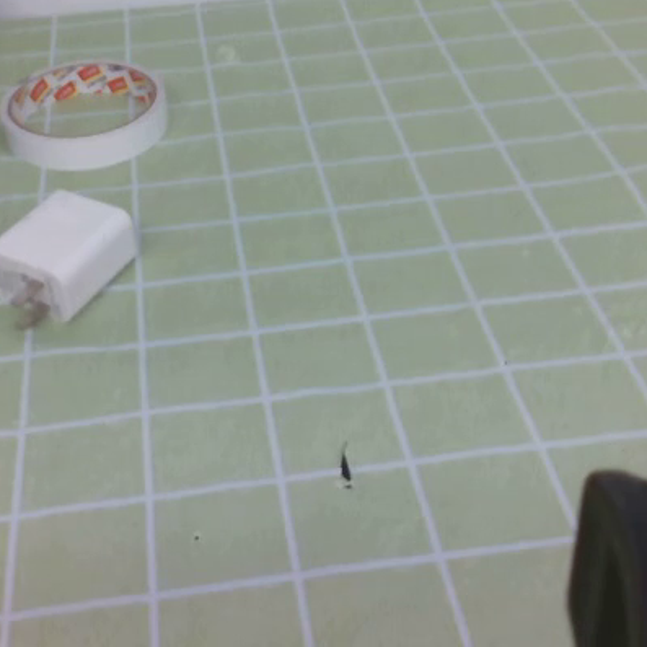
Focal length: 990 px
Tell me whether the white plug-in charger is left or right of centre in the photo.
Left
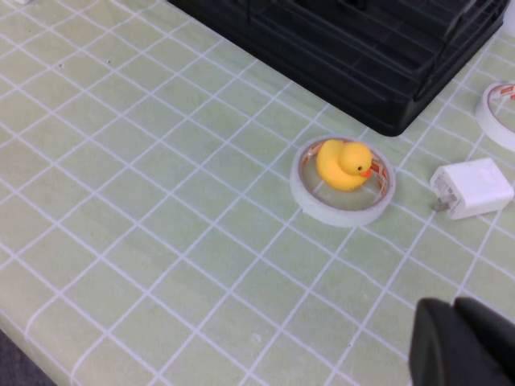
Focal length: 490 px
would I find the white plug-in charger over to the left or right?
Right
